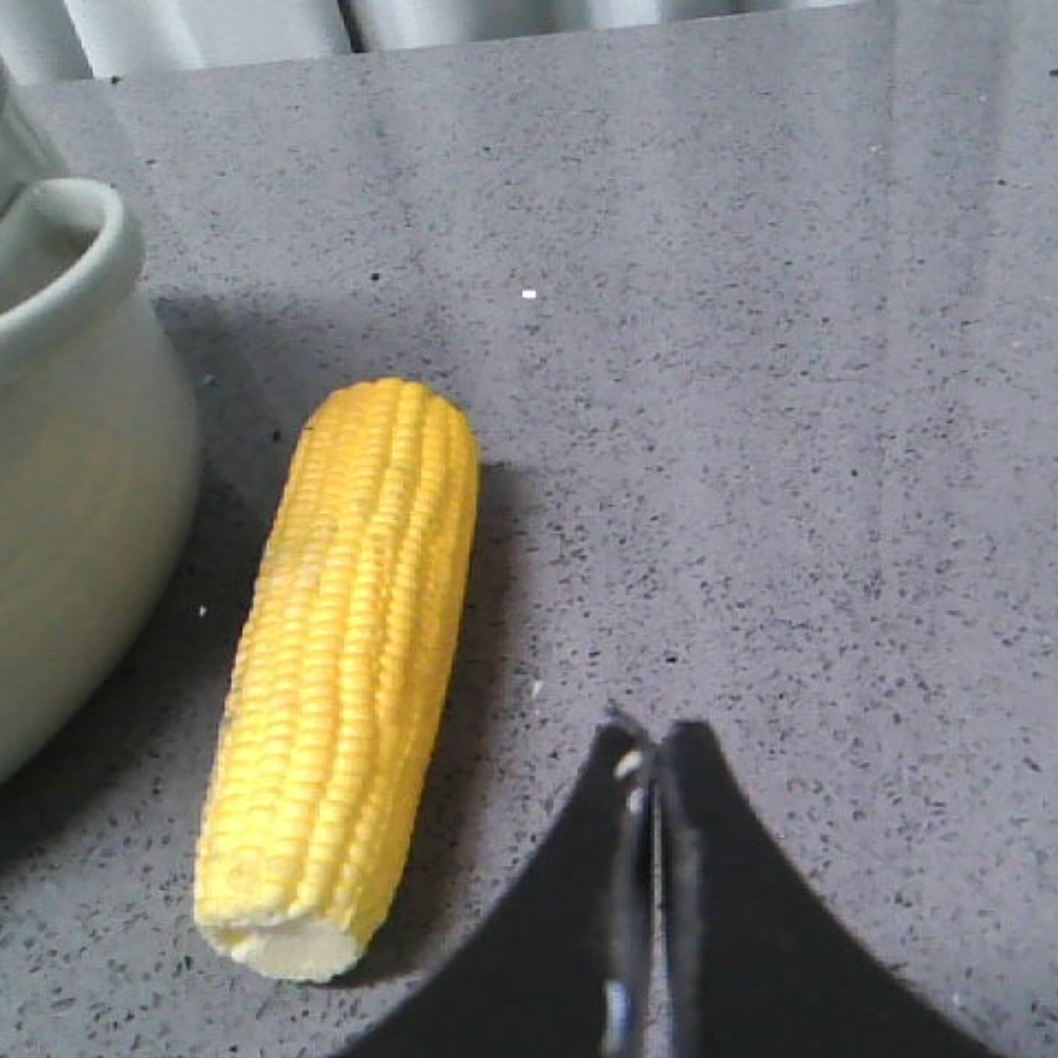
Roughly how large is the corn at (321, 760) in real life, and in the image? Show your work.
Physical size ≈ 15.1 cm
Endpoints: (274, 974), (405, 383)
Size in the image = √((405 - 274)² + (974 - 383)²) = 605 px
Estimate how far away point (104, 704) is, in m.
0.292
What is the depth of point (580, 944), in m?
0.075
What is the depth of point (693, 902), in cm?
7.9
